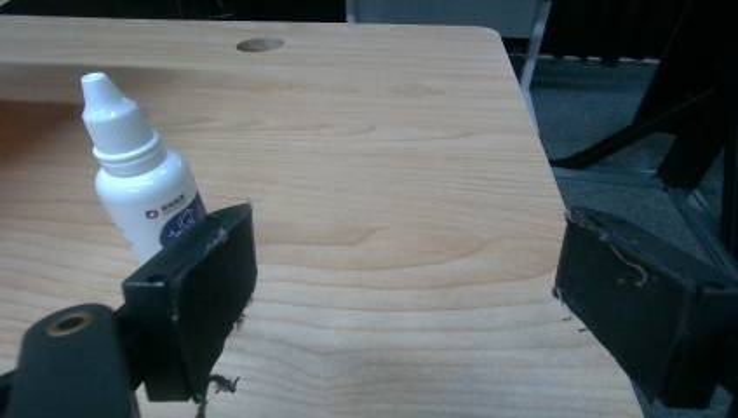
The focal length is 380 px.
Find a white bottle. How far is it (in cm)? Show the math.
Pixel: (145, 180)
Edge pixels: (97, 180), (159, 139)
Span in the image = sqrt((159 - 97)**2 + (180 - 139)**2) = 74 px
Real span ~ 2.5 cm
Distance = focal length * real span / span in the image = 380 * 2.5 / 74 = 12.8 cm
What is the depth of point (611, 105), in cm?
163.3
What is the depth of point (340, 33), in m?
0.42
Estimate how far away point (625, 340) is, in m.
0.07
